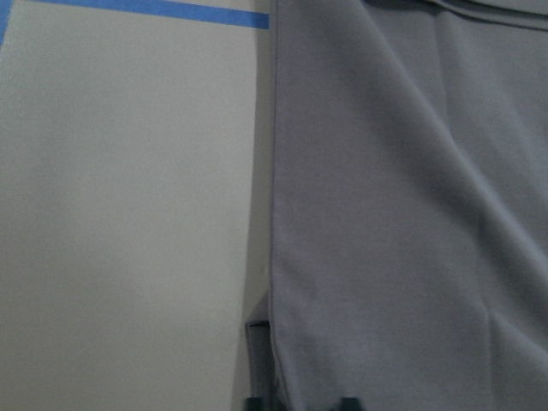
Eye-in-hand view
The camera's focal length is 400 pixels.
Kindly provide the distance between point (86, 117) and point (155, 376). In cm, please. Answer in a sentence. Point (155, 376) lies at a distance from point (86, 117) of about 12.5 centimetres.
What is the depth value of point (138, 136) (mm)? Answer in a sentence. In camera coordinates, point (138, 136) has a depth of 195 millimetres.
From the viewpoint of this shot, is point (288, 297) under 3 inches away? No
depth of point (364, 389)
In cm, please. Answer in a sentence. In camera coordinates, point (364, 389) has a depth of 17.6 centimetres.
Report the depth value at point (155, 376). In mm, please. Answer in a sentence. Along the camera's viewing axis, point (155, 376) is 168 millimetres out.
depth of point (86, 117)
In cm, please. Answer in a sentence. Point (86, 117) sits 19.4 centimetres from the camera.
